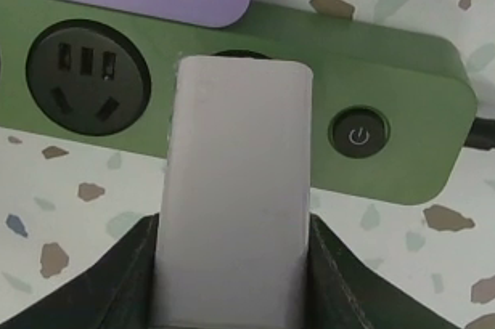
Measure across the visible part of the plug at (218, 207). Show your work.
True size ≈ 3.0 cm
Edge pixels: (161, 204), (309, 212)
Size in the image = √((309 - 161)² + (212 - 204)²) = 148 px
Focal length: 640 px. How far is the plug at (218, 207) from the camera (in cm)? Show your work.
Distance from the camera = focal length · true size / size in the image = 640 · 3.0 / 148 = 13.0 cm
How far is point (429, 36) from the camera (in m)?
0.20
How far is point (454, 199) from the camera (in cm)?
22.8
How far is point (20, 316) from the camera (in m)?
0.08
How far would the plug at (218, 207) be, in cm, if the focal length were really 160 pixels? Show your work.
Distance from the camera = focal length · true size / size in the image = 160 · 3.0 / 148 = 3.2 cm
